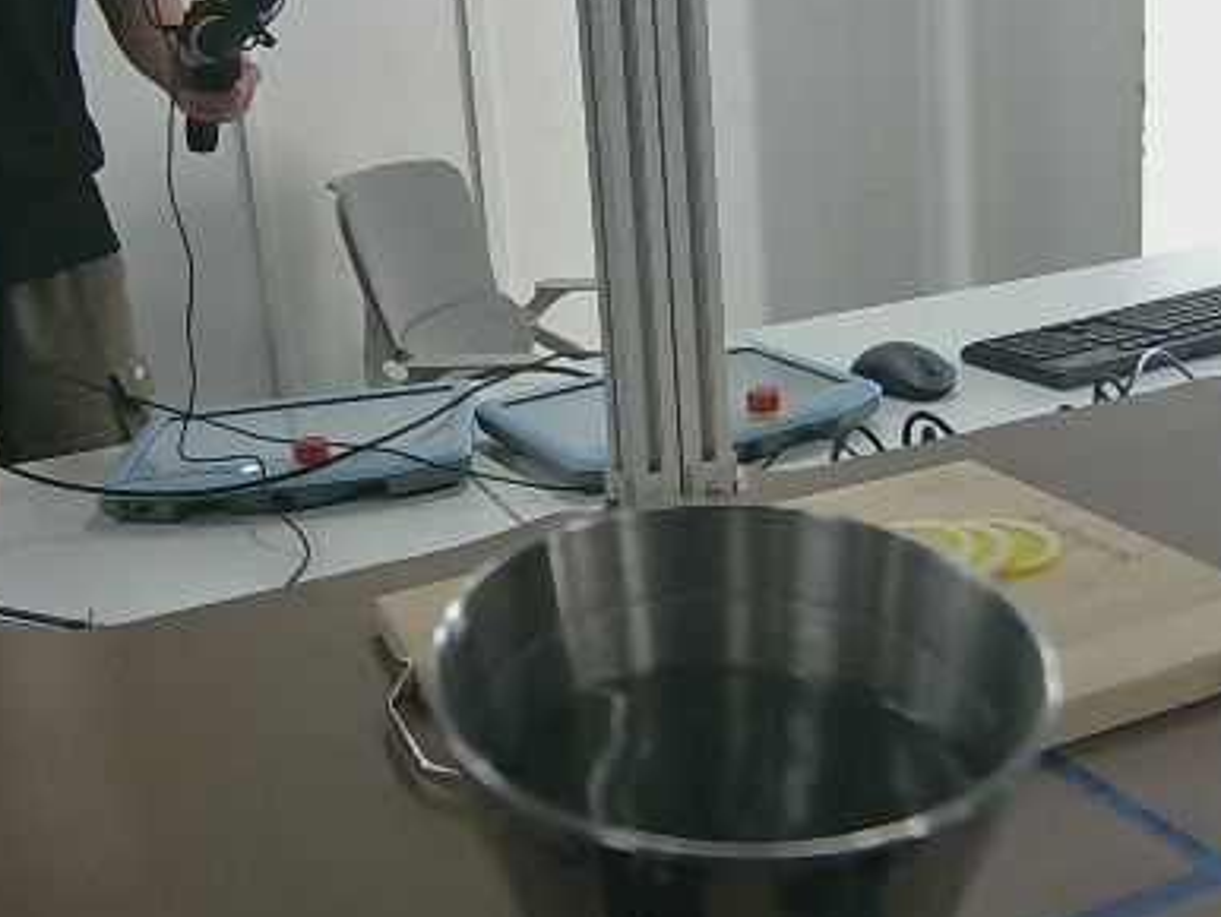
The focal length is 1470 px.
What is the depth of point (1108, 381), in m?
1.303
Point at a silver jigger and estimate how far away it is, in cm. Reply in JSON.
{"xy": [713, 915], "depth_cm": 15.4}
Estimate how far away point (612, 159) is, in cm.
73.4
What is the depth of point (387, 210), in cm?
225.8
